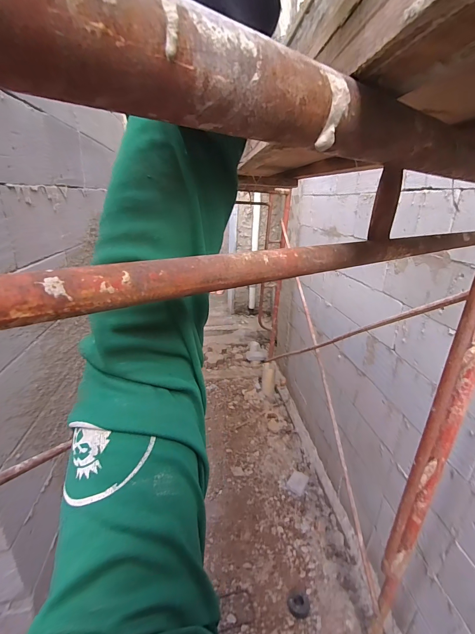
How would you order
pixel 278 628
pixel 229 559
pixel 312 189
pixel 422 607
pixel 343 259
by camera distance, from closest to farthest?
pixel 343 259 < pixel 422 607 < pixel 278 628 < pixel 229 559 < pixel 312 189

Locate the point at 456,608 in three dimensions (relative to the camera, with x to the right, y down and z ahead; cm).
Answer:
(68.5, 91.3, 96.0)

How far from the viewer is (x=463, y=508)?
935mm

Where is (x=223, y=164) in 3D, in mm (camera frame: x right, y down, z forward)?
(-9, -94, 190)

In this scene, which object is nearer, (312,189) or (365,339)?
(365,339)

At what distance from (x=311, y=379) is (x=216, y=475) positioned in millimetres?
926

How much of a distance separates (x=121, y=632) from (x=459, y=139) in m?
0.418

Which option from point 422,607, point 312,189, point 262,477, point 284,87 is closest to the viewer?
point 284,87

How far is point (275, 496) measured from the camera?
180.8 cm

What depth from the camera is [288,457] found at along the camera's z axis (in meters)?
2.120

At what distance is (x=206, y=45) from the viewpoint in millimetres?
114

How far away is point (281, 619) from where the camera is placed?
1.268m

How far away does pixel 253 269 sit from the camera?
6.85 inches

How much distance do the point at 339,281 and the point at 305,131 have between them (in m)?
1.661

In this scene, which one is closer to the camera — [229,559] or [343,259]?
[343,259]

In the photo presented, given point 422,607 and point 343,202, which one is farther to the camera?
point 343,202

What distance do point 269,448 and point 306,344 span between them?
0.813 metres

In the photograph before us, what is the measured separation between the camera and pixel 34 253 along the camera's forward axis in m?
0.856

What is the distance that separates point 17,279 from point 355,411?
5.600 ft

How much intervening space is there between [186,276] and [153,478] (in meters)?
0.109

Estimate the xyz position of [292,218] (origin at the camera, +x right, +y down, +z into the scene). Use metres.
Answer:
(0.449, -0.802, 2.497)

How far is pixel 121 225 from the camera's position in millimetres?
172

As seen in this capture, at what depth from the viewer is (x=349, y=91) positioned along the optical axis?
172 millimetres
